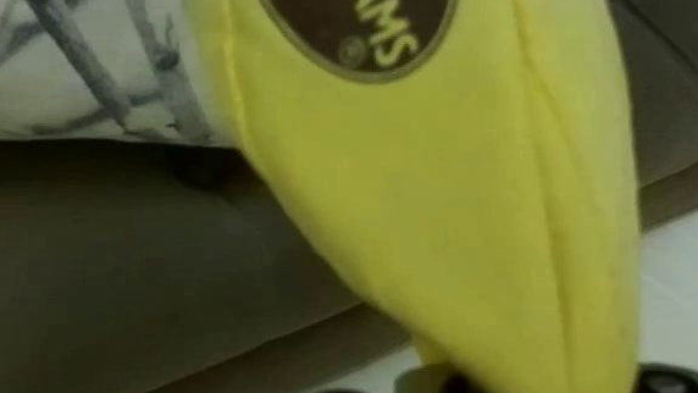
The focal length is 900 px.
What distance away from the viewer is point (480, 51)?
0.128 meters

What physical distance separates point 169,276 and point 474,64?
348mm

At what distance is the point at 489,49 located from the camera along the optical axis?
12.8cm

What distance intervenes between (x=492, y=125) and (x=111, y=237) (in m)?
0.347

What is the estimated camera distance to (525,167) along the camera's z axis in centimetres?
12.6

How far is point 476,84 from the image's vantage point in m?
0.128

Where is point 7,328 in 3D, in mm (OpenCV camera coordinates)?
(-158, 62, 416)

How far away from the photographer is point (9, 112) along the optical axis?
1.182ft

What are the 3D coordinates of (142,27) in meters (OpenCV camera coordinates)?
(-0.083, -0.068, 0.365)

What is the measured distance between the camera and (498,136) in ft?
0.417

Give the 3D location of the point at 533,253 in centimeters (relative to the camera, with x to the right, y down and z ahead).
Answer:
(2.6, 0.8, 12.6)

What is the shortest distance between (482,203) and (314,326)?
41.2cm

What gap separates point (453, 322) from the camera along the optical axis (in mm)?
131

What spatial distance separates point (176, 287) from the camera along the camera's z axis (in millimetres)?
455

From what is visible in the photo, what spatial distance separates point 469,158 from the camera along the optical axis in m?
0.129

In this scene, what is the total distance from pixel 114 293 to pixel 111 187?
2.07 inches

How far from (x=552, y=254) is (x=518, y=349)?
0.047ft

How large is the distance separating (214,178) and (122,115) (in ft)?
0.296
